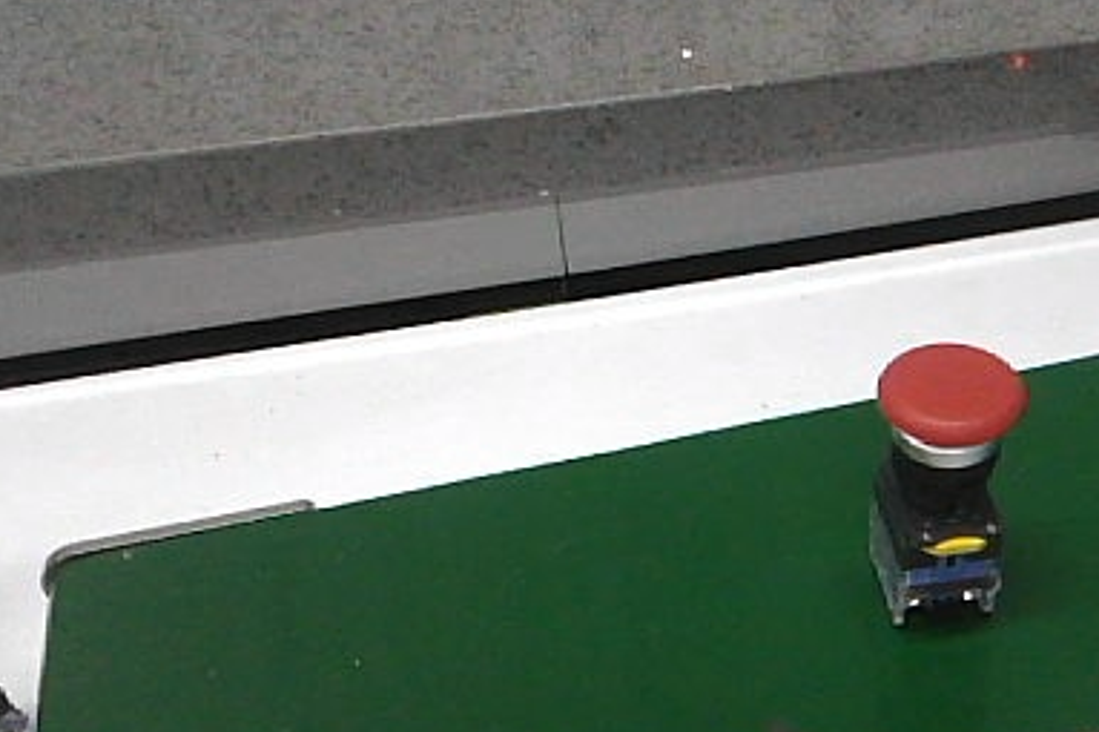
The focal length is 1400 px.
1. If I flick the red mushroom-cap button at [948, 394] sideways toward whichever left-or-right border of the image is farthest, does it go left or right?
Left.
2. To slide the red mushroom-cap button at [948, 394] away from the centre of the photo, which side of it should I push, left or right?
Left.
